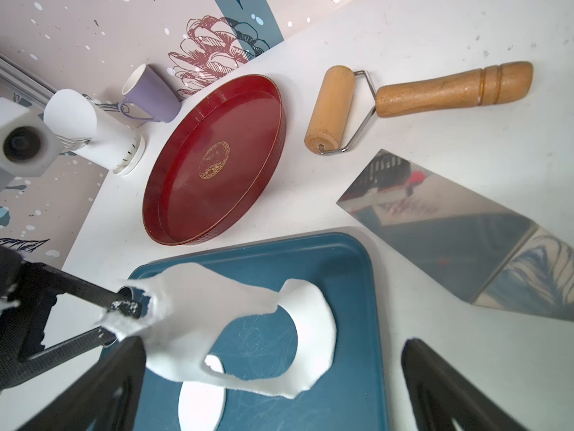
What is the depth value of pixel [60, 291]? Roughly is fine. ~16 centimeters
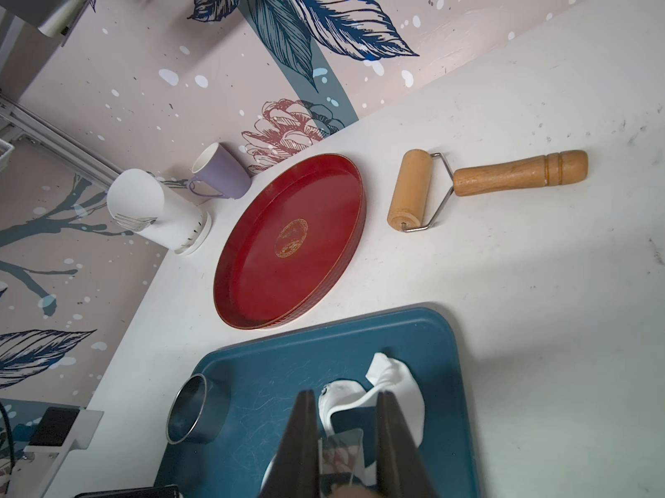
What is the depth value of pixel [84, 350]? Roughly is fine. ~68 centimeters
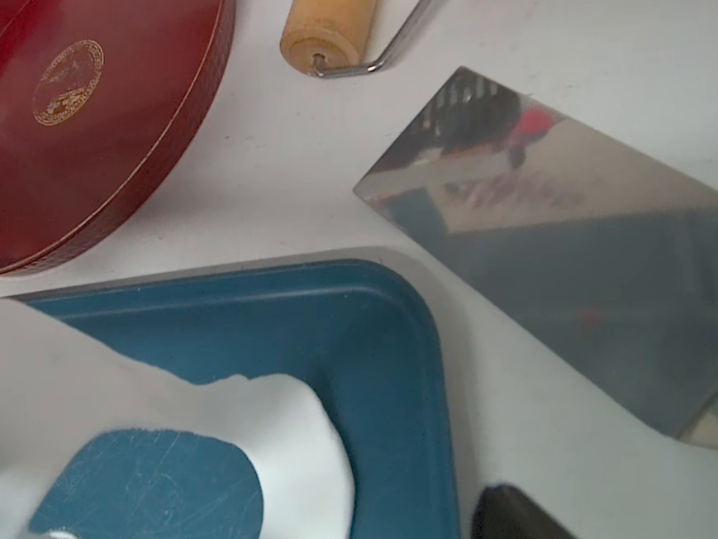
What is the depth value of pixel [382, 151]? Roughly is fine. ~27 centimeters
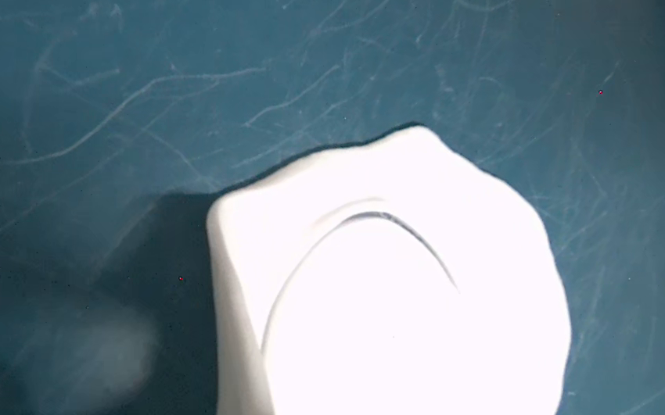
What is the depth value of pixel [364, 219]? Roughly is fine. ~14 centimeters
